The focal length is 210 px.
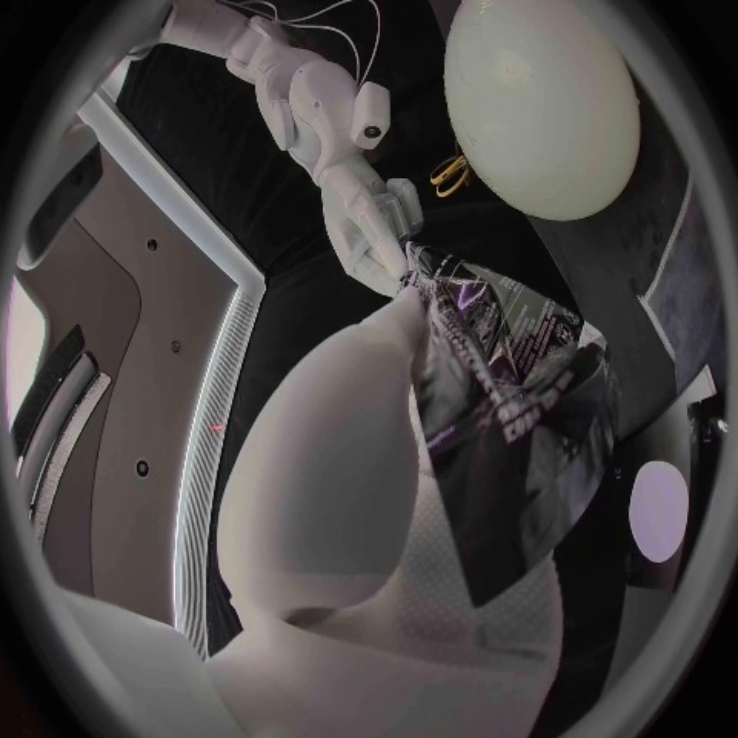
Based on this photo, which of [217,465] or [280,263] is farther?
[280,263]

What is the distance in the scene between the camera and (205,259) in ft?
3.625

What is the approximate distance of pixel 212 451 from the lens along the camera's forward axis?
3.533 ft

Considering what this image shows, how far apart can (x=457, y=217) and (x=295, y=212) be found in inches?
39.43

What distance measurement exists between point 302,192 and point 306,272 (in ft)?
1.359

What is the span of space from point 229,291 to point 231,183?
24.09 inches

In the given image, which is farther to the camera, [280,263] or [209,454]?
[280,263]

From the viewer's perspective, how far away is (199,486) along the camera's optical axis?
95.6cm

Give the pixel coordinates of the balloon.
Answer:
(538, 100)

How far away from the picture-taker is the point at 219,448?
1.114m

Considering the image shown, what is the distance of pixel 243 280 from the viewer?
1.375 metres

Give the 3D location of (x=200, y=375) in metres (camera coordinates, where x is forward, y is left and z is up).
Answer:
(1.083, 1.099, -0.031)

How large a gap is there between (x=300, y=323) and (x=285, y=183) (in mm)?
722

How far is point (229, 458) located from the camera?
1064 mm

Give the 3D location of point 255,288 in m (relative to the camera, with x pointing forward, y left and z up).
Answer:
(1.477, 0.922, 0.524)

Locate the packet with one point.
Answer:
[509,400]

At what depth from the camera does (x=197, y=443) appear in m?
1.004

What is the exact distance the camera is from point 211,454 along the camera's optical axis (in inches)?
41.89
